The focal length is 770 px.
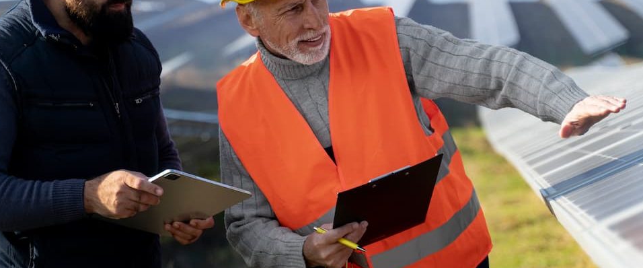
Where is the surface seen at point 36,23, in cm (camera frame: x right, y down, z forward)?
(-96, -37, 256)

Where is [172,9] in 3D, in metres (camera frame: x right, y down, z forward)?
(-2.89, -2.40, 14.84)

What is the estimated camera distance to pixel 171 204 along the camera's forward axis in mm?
2641

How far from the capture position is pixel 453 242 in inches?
109

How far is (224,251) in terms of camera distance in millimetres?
9396

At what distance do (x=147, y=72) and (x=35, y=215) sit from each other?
2.59 feet

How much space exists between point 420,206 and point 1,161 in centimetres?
136

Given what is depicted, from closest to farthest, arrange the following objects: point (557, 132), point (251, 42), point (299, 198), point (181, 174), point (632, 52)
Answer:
point (181, 174) < point (299, 198) < point (557, 132) < point (251, 42) < point (632, 52)

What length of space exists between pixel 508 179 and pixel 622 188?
10.2 m

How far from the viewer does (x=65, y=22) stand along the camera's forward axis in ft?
8.86

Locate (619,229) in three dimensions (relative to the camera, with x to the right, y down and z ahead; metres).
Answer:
(0.85, 0.27, 2.21)

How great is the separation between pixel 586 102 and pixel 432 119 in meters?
0.72

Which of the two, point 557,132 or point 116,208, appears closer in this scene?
point 116,208

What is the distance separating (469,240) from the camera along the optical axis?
2799 mm

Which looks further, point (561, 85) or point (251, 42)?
point (251, 42)

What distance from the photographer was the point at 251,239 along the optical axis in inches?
111

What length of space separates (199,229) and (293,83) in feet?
2.12

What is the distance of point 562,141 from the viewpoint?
17.6 feet

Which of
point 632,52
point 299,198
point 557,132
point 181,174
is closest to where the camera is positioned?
point 181,174

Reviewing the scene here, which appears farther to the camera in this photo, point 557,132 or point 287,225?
point 557,132

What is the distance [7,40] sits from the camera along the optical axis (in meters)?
2.50

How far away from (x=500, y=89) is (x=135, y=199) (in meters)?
1.25

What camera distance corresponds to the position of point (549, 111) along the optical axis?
7.99 ft
